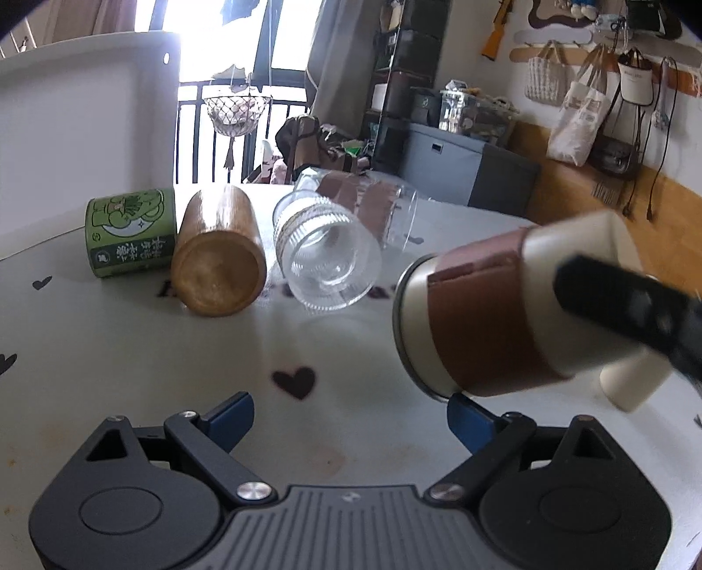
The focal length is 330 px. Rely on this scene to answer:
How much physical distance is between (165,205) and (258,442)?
0.669 feet

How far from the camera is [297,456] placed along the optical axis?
15.3cm

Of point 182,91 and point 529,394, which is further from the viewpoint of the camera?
point 182,91

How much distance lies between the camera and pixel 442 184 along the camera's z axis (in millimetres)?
1427

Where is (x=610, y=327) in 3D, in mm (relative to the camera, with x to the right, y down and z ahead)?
(82, 3, 79)

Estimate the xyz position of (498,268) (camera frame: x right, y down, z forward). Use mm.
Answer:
(55, -19, 111)

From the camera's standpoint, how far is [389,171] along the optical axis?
184.5cm

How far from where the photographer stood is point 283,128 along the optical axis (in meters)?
1.342

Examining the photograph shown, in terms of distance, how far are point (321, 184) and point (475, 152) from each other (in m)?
1.150

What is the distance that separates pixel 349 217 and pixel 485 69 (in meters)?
2.063

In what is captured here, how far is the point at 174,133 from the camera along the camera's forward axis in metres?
0.363

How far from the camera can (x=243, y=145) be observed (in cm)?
215.4

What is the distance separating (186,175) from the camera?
85.85 inches

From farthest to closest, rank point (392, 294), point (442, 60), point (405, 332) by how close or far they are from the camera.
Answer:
point (442, 60) → point (392, 294) → point (405, 332)

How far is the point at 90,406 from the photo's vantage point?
14.2 cm

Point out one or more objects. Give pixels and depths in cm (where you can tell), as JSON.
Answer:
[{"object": "green can", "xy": [129, 232], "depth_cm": 21.4}, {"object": "ribbed glass", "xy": [329, 249]}, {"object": "wooden cup", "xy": [216, 259], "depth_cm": 21.0}, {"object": "brown sleeve", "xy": [491, 315], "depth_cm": 11.3}, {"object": "white heart-patterned table", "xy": [132, 351], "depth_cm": 18.4}]

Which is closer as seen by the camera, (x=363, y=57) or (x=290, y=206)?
(x=290, y=206)

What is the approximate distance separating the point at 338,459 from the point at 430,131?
1.705 metres
